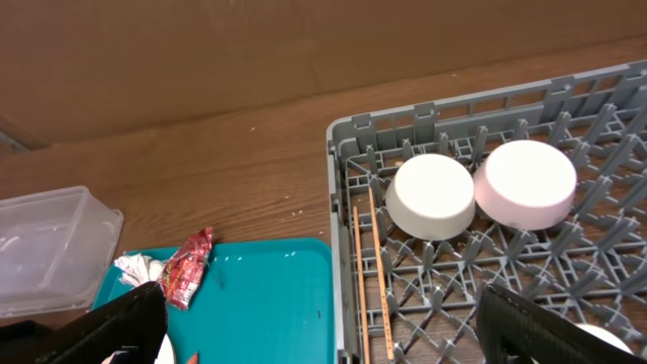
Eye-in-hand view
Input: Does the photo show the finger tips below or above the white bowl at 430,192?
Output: below
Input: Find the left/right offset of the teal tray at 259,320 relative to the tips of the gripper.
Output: 3.5 inches to the left
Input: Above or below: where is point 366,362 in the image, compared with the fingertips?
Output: below
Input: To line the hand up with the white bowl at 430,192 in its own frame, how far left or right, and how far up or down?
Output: 5.3 inches to the right, 4.4 inches down
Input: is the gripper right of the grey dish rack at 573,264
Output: no
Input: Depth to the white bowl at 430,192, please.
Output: 16.1 inches
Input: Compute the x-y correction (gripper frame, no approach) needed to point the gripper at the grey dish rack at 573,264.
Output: 12.1 inches to the right, 7.3 inches down
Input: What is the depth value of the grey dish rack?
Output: 15.6 inches
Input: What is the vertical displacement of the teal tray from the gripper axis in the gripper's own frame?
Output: 12.0 inches down
